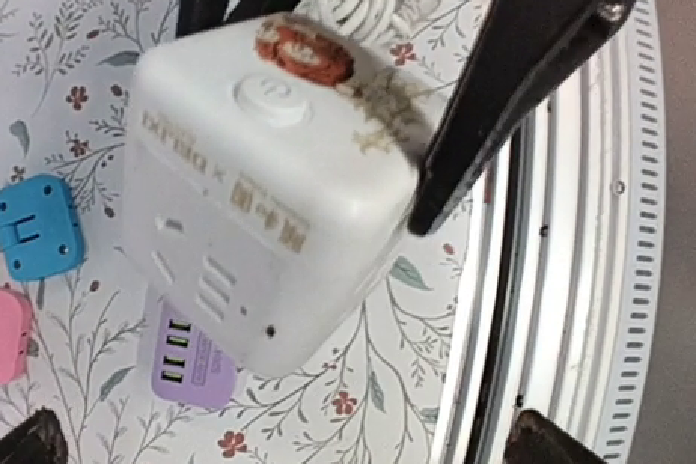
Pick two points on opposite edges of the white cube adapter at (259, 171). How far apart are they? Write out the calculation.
True span ≈ 7.5 cm
Opposite edges: (195, 322), (322, 26)
Span in the image = √((322 - 195)² + (322 - 26)²) = 322 px
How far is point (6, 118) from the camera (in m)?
0.332
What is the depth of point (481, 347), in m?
0.315
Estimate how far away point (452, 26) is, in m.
0.346
